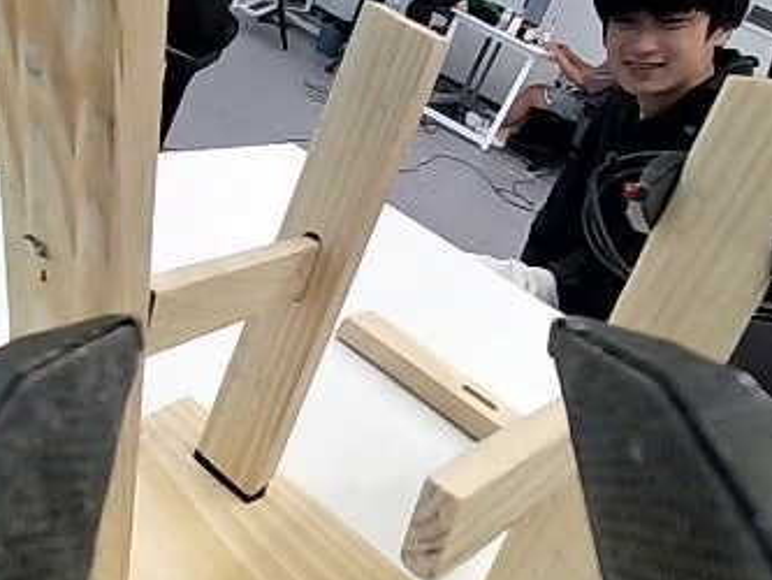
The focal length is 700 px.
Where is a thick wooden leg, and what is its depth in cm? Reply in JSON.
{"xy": [390, 66], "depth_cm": 27.7}
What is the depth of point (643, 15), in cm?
94.8
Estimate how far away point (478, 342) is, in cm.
61.2
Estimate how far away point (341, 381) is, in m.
0.477
